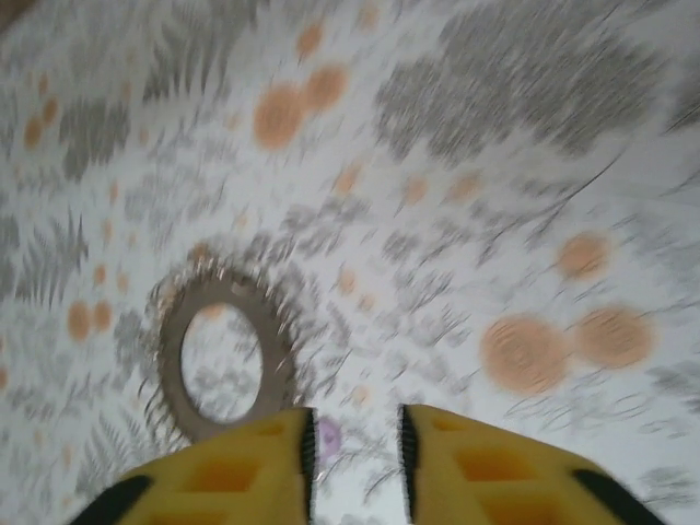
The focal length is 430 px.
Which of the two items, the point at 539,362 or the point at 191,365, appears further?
the point at 191,365

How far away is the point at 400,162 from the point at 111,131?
30.9 centimetres

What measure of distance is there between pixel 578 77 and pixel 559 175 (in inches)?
1.90

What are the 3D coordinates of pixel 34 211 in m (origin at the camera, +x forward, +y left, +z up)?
(0.472, 0.356, 0.056)

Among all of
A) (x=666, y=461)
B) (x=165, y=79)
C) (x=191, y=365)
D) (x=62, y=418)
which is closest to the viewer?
(x=666, y=461)

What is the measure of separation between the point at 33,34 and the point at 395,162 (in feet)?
1.687

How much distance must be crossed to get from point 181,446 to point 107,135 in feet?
0.968

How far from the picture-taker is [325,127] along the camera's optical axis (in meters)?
0.278

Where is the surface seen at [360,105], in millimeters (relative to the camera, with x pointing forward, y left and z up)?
(266, -4, 98)

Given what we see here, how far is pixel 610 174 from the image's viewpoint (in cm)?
19.6

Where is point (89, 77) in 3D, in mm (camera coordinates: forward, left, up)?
(430, 269, 188)

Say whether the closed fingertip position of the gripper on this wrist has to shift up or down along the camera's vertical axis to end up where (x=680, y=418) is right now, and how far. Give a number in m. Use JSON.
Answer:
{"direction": "down", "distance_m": 0.030}

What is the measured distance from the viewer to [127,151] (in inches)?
15.30

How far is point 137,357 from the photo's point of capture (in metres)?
0.365

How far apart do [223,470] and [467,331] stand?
174 millimetres

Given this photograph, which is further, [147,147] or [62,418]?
[62,418]

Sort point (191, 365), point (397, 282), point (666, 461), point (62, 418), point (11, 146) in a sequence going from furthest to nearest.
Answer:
point (11, 146), point (62, 418), point (191, 365), point (397, 282), point (666, 461)

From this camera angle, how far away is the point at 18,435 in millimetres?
463

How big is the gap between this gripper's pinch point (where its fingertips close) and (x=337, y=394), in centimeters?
17.6

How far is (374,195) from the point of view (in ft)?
0.845

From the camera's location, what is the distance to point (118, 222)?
0.390 m

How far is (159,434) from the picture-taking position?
1.131 feet

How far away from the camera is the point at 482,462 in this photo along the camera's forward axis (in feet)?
0.237

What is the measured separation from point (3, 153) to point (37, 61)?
12.2cm

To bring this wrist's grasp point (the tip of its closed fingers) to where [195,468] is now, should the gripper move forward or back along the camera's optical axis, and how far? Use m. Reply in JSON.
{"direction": "back", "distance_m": 0.025}

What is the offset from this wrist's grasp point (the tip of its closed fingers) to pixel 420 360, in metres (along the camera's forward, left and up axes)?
(0.144, -0.036, -0.019)
